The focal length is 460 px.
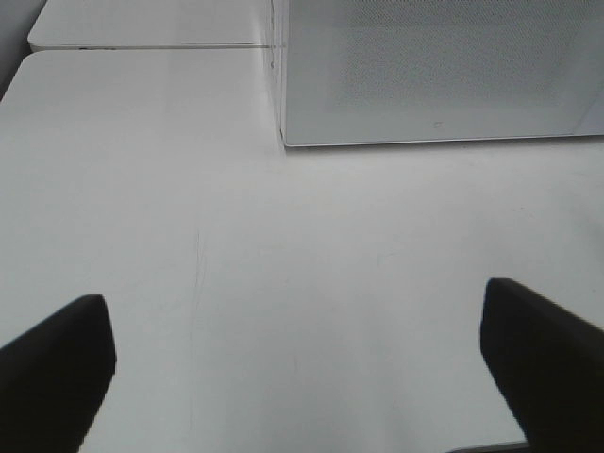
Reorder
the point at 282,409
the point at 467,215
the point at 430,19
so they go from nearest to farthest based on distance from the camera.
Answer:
the point at 282,409
the point at 430,19
the point at 467,215

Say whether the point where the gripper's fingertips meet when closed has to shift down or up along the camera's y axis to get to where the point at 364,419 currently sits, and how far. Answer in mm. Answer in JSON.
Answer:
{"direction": "down", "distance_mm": 126}

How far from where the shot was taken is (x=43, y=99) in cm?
59.9

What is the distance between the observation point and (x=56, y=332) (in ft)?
0.316

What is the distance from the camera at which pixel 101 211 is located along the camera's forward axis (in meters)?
0.474

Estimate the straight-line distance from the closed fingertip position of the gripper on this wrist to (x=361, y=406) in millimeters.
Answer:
264

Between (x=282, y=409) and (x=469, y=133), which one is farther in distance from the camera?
(x=469, y=133)

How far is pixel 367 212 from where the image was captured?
0.482m

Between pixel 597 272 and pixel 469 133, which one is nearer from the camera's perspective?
pixel 597 272

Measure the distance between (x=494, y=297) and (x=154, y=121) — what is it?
1.735 ft

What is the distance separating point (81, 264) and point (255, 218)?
0.166 meters

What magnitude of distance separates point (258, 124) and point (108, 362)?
482 mm

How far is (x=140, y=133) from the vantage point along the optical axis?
0.559m

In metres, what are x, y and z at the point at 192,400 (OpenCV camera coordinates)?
(-0.081, 0.146, 0.351)

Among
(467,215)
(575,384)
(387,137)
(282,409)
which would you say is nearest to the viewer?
(575,384)

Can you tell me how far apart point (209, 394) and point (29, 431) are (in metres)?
0.287

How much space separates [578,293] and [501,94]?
0.727 feet

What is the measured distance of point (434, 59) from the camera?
18.46 inches

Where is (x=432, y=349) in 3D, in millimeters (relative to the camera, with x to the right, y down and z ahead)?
(109, 118, 385)

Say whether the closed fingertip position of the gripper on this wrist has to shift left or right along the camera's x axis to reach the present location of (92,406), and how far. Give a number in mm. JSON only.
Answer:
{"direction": "left", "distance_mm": 48}

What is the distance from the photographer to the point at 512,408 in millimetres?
109

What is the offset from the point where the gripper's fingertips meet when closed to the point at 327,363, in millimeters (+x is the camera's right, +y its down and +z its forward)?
(21, 95, 253)

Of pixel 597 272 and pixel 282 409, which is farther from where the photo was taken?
pixel 597 272

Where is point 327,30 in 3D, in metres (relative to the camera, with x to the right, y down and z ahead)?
(0.025, -0.160, 0.428)

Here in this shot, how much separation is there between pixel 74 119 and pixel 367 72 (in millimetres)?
361

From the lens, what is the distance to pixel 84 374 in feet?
0.347

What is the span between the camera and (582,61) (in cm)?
49.6
